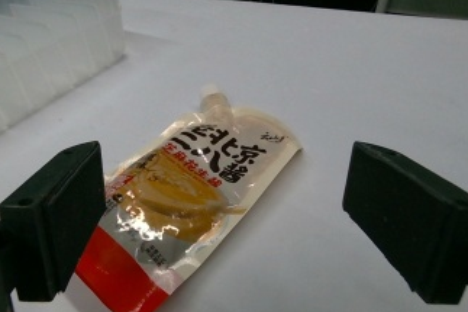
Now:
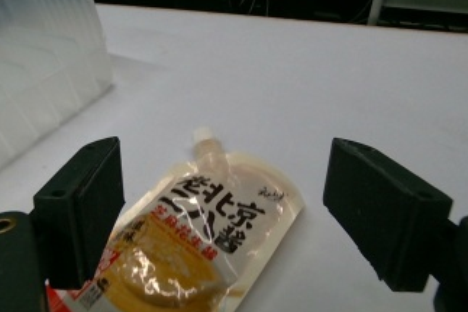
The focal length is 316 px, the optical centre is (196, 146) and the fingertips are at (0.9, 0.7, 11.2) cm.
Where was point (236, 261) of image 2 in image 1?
[239, 189]
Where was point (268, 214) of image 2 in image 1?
[269, 152]
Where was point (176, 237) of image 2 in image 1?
[184, 168]
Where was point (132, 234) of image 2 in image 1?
[144, 163]
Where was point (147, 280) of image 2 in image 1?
[158, 196]
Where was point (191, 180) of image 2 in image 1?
[199, 126]
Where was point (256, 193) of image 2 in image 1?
[259, 137]
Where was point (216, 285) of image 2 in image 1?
[220, 204]
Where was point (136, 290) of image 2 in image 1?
[149, 203]
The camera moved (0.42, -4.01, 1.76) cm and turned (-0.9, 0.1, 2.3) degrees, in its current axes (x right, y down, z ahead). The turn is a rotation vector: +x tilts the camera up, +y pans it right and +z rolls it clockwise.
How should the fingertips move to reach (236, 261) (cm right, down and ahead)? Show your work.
Same point in image 1: (239, 189)
Lens distortion: small
Without the rotation = (239, 189) rotated by (0.9, -0.1, -2.3) degrees = (240, 182)
Parallax in y = 182 - 261 = -79 px
Pixels from centre = 182 - 146 = 36 px
Depth = (focal length · move down - pixels from centre · move ahead) / parallax = (316 · (-4.01) - 36 · 1.76) / (-79) = (-1267.16 - 63.36) / (-79) = -1330.52 / (-79) = 16.8 cm
Right of the camera = (x - centre x) · depth / focal length = (236 - 196) · 16.8 / 316 = 2.1 cm
Down from the camera = (y - centre y) · depth / focal length = (261 - 146) · 16.8 / 316 = 6.1 cm
From the fingertips = (right, down, depth) - fingertips = (2.1, 6.1, 16.8) - (0.9, 0.7, 11.2) = (1.2, 5.4, 5.6) cm
Between the fingers? no
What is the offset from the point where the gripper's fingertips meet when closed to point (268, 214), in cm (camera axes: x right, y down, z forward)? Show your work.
Same point in image 1: (269, 152)
Lens distortion: small
Without the rotation = (269, 152) rotated by (0.9, -0.1, -2.3) degrees = (268, 144)
Parallax in y = 144 - 214 = -70 px
Pixels from centre = 144 - 146 = -2 px
Depth = (focal length · move down - pixels from centre · move ahead) / parallax = (316 · (-4.01) - (-2) · 1.76) / (-70) = (-1267.16 - (-3.52)) / (-70) = -1263.64 / (-70) = 18.1 cm
Right of the camera = (x - centre x) · depth / focal length = (268 - 196) · 18.1 / 316 = 4.1 cm
Down from the camera = (y - centre y) · depth / focal length = (214 - 146) · 18.1 / 316 = 3.9 cm
From the fingertips = (right, down, depth) - fingertips = (4.1, 3.9, 18.1) - (0.9, 0.7, 11.2) = (3.2, 3.2, 6.9) cm
Between the fingers? no
